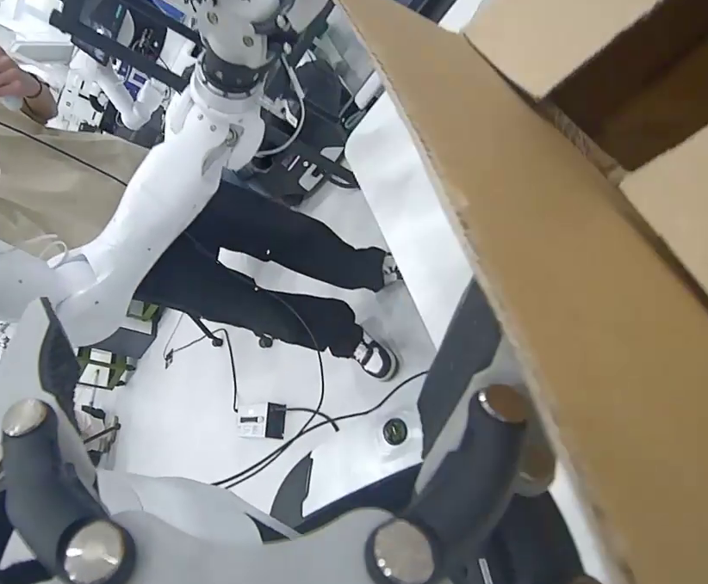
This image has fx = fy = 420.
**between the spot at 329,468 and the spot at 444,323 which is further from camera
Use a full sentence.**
Depth comparison of the spot at 329,468 and the spot at 444,323: the farther is the spot at 329,468.

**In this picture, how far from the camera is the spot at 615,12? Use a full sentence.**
The distance from the camera to the spot at 615,12 is 0.193 m.

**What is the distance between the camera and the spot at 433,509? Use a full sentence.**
The distance from the camera to the spot at 433,509 is 0.071 m.

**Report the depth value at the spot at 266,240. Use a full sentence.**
The spot at 266,240 sits 1.011 m from the camera.

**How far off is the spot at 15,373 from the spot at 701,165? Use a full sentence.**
The distance separating the spot at 701,165 and the spot at 15,373 is roughly 0.218 m.

